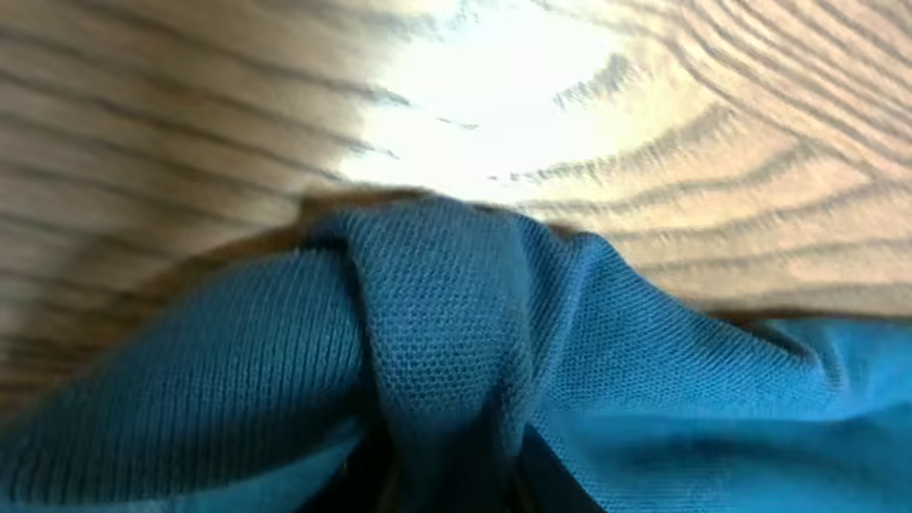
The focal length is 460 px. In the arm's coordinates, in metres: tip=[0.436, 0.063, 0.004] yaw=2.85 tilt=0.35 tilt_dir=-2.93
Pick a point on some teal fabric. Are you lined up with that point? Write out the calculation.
Teal fabric: pixel (458, 329)
Spot straight below the gripper: (453, 421)
Offset right in the picture ≈ -0.002 m
Offset up in the picture ≈ 0.025 m
Picture right, in the arm's axes = (cos(yaw), sin(yaw)) = (cos(2.85), sin(2.85)) = (-0.958, 0.287)
Picture up, in the arm's axes = (-sin(yaw), cos(yaw)) = (-0.287, -0.958)
Move = offset right · picture right + offset up · picture up = -0.002 · (-0.958, 0.287) + 0.025 · (-0.287, -0.958) = (-0.005, -0.025) m
Goal = tip + move = (0.436, 0.063) + (-0.005, -0.025) = (0.431, 0.038) m
Length of the move = √((-0.005)² + (-0.025)²) = 0.025 m
Lined up (within 0.02 m)? 0.025 ≥ 0.02, so no
